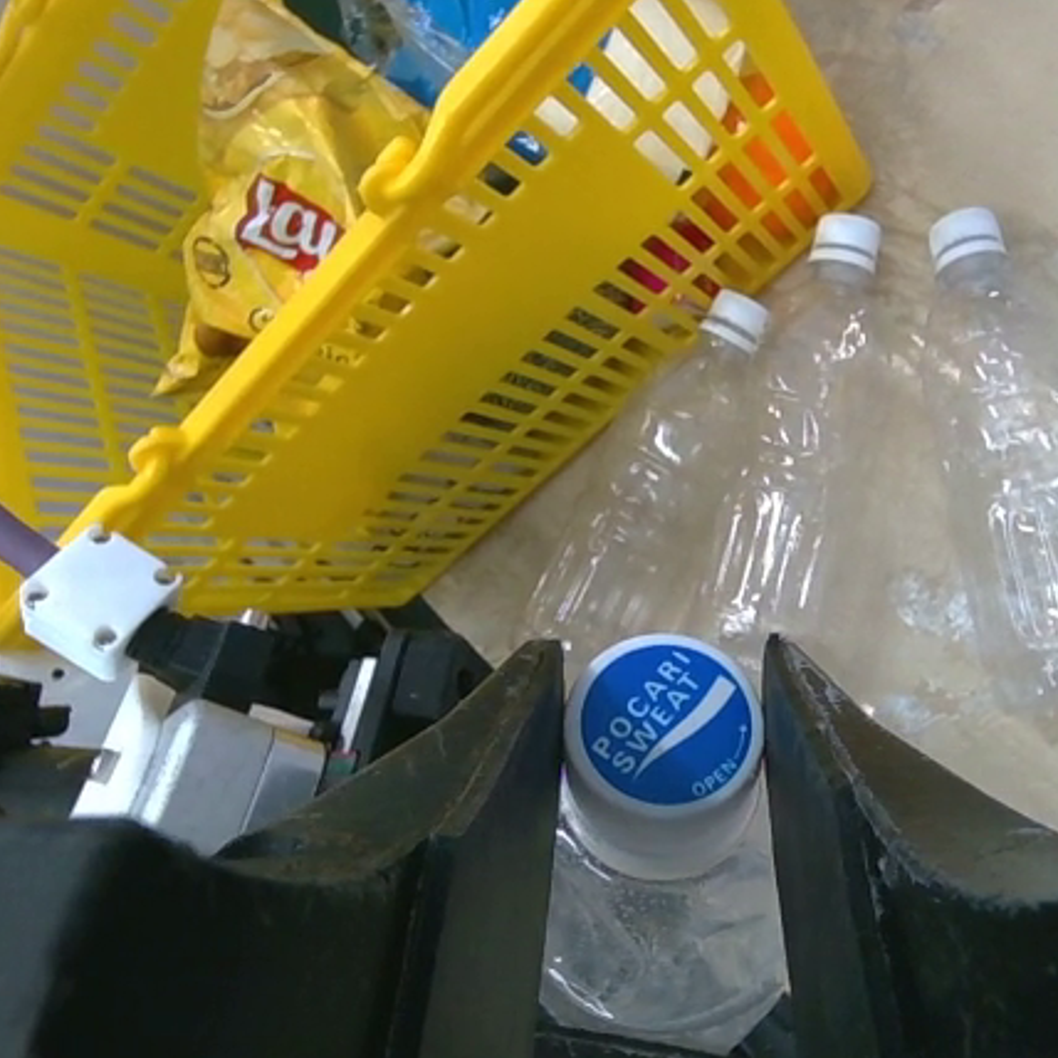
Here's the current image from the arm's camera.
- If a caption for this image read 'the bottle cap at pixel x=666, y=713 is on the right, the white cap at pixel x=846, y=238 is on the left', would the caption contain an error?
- Yes.
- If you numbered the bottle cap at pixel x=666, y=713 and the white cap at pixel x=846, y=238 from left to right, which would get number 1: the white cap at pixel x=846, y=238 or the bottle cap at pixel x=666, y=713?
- The bottle cap.
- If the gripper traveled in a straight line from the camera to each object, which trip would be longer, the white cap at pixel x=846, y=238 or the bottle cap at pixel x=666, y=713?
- The white cap.
